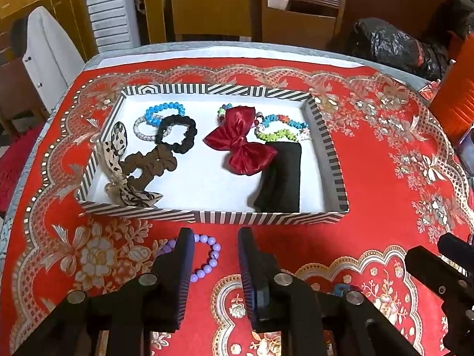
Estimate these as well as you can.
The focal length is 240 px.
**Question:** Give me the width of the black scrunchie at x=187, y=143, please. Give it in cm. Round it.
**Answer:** 6

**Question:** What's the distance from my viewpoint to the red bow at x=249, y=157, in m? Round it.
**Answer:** 0.31

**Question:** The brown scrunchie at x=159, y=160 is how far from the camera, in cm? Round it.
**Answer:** 31

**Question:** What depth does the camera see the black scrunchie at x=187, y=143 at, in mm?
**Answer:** 336

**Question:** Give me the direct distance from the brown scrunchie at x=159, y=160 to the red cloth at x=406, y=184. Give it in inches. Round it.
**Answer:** 16

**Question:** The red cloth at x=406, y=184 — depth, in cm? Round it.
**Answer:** 32

